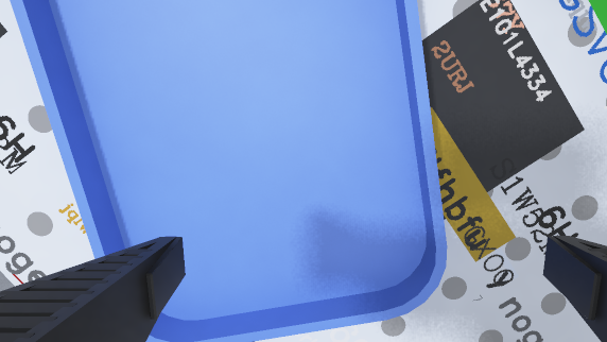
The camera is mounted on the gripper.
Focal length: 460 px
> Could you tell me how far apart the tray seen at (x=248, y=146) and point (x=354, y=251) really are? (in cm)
8.2 cm.
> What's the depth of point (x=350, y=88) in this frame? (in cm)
23.3 cm.
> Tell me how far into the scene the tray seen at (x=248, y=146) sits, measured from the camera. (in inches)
9.5 in.
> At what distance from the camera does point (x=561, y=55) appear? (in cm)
22.9 cm.
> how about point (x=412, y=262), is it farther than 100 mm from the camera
Yes.
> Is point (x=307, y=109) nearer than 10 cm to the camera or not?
No.
